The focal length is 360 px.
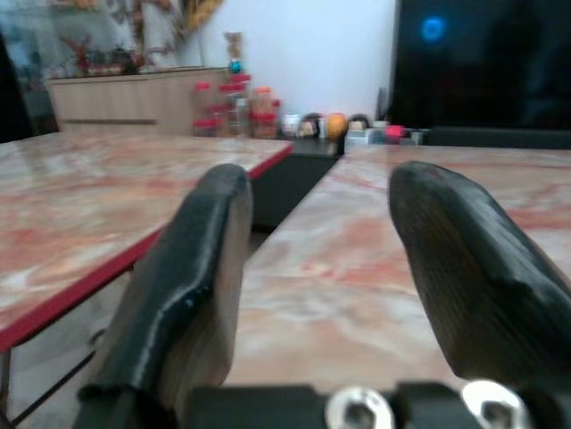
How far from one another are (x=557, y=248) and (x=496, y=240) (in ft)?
1.289

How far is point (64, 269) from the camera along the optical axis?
0.386 meters

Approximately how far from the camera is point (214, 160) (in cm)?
81.4

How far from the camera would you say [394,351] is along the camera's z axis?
9.98 inches

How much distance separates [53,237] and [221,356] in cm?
47.5

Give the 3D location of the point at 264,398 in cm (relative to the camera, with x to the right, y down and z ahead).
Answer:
(-0.4, 3.7, 7.2)

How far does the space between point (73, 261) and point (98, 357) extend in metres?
0.386

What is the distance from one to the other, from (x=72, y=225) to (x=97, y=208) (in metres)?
0.063

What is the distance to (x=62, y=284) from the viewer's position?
0.359 m

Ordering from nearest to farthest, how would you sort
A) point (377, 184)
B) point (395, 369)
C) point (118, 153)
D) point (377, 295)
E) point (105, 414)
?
point (105, 414), point (395, 369), point (377, 295), point (377, 184), point (118, 153)

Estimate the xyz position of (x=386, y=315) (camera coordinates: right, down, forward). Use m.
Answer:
(0.081, 0.082, 0.290)

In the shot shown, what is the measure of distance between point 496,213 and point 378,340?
0.218 metres

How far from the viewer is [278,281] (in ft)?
1.131

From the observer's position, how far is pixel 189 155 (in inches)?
33.69

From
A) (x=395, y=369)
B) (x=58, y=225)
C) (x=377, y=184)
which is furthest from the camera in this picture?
(x=377, y=184)

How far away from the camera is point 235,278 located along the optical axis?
77 mm

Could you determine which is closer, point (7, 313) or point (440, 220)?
point (440, 220)

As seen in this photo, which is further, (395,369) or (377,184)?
(377,184)

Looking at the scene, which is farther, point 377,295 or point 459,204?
point 377,295

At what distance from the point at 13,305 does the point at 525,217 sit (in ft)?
1.855

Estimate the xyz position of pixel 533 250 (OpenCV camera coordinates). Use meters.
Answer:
(0.045, 0.007, 0.066)

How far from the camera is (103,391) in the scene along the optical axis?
6.6 centimetres

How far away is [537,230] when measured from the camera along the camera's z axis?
0.415m
